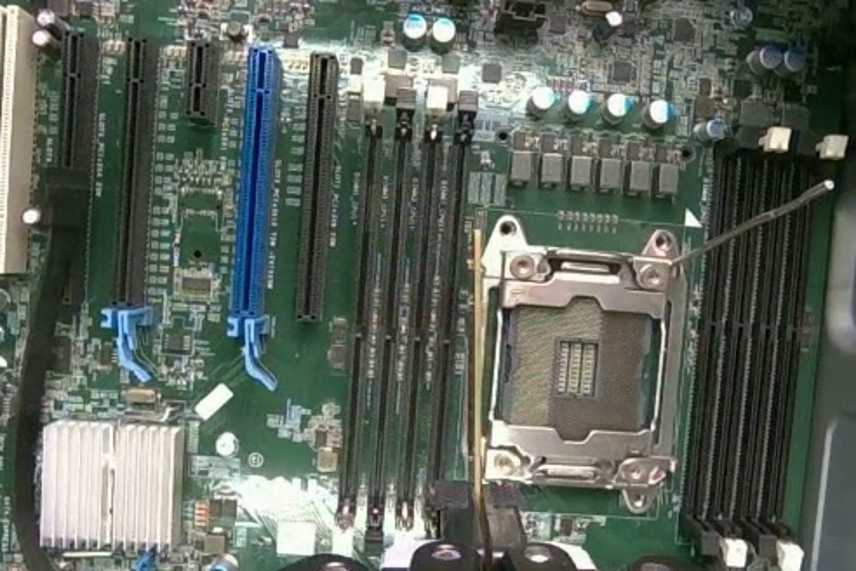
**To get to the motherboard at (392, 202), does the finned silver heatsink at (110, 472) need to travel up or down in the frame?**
up

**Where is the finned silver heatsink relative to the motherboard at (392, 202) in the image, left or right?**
left

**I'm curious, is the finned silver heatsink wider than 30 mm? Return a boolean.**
true

